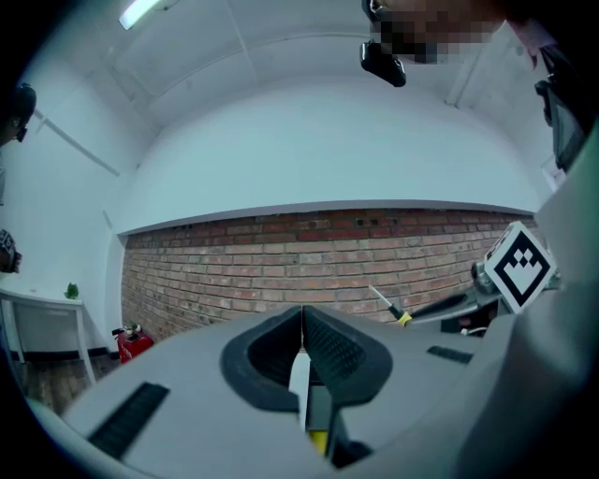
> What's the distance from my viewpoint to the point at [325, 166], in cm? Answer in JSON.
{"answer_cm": 61.8}
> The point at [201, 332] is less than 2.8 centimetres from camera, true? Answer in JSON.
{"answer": false}
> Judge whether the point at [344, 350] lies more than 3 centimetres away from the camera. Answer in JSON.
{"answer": true}
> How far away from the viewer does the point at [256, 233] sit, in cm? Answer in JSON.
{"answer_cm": 73.7}
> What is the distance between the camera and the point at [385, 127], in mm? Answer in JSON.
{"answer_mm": 639}
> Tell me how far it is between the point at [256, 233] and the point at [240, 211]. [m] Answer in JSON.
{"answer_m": 0.147}
